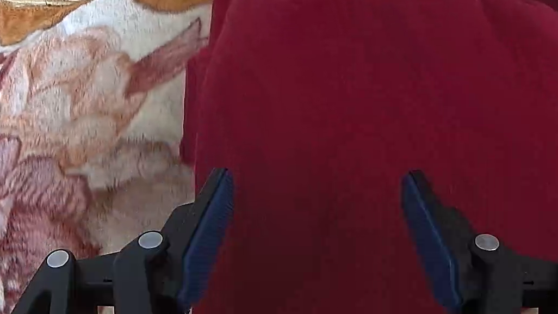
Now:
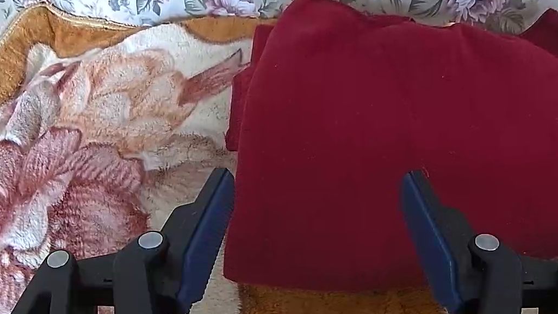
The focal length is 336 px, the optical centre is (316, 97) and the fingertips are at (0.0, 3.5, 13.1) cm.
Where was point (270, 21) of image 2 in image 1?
out of view
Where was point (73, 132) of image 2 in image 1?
[13, 141]
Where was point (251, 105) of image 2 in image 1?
[215, 93]
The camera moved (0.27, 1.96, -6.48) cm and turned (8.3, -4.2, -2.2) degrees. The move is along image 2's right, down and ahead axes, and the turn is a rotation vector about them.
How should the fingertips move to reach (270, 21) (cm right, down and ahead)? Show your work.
Same point in image 1: out of view, so can't triangulate
Estimated depth ≈ 36.3 cm
Right of the camera ≈ -5.2 cm
Down from the camera ≈ -8.4 cm
From the fingertips = (right, down, depth) − fingertips = (-5.2, -8.4, 36.3) − (0.0, 3.5, 13.1) = (-5.2, -11.9, 23.2) cm
If I closed now, would that point be between the fingertips? no
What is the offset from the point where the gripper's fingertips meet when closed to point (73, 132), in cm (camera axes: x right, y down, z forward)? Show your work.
Same point in image 1: (13, 141)
Lens distortion: noticeable, but triangulation still works here
Without the rotation = (13, 141) rotated by (-8.3, 4.2, 2.2) degrees = (46, 177)
Shift in y = 177 − 132 = 45 px
Pixels from centre = 177 − 97 = 80 px
Depth = (focal length × move down − pixels from centre × move ahead) / shift = (336 × 1.96 − 80 × (-6.48)) / 45 = (658.56 − (-518.4)) / 45 = 1176.96 / 45 = 26.2 cm
Right of the camera ≈ -23.6 cm
Down from the camera ≈ 3.4 cm
From the fingertips = (right, down, depth) − fingertips = (-23.6, 3.4, 26.2) − (0.0, 3.5, 13.1) = (-23.6, -0.1, 13.1) cm
If I closed now, would that point be between the fingertips? no
